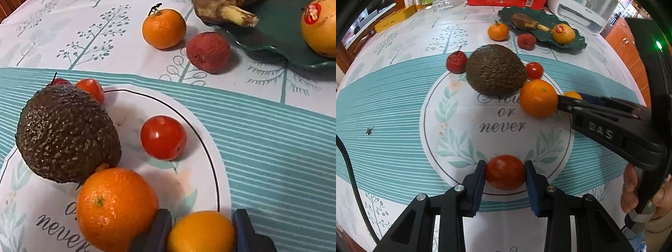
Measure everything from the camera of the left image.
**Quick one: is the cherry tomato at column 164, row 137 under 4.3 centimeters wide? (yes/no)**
Yes

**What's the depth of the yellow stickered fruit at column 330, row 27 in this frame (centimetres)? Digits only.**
14.1

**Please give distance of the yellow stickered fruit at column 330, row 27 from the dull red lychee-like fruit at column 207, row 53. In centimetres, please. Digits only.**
9.8

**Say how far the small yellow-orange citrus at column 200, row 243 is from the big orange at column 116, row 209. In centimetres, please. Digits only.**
4.2

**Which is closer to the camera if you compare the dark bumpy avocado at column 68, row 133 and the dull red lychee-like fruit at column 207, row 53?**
dark bumpy avocado

